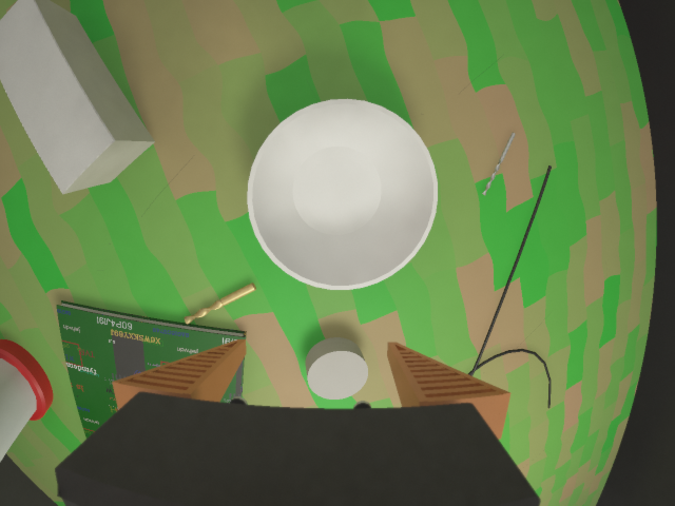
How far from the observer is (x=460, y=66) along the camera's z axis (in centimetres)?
23.1

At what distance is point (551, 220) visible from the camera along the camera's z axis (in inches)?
11.08

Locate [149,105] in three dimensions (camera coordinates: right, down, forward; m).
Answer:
(-0.130, -0.102, 0.205)

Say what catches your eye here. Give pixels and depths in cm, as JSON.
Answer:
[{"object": "cylinder", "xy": [335, 368], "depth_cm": 26.2}, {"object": "block", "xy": [66, 97], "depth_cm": 13.7}, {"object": "bowl", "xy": [342, 194], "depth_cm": 24.1}]

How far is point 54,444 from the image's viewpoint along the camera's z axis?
0.27 m

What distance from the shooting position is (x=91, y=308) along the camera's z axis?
9.28 inches

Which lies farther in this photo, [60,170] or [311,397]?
[311,397]

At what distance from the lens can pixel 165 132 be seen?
8.36 inches

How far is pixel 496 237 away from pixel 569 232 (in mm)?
91

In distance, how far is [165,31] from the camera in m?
0.19

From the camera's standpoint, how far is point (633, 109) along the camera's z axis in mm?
265

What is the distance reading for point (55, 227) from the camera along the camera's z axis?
8.41 inches

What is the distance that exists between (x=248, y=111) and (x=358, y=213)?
0.10 meters

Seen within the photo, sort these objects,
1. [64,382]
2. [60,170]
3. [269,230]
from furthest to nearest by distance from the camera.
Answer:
[64,382], [269,230], [60,170]

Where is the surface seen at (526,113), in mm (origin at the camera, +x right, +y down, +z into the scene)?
(159, -117, 249)

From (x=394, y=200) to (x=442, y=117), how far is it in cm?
7.5

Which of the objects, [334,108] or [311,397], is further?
[311,397]

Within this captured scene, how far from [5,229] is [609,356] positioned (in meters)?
0.69
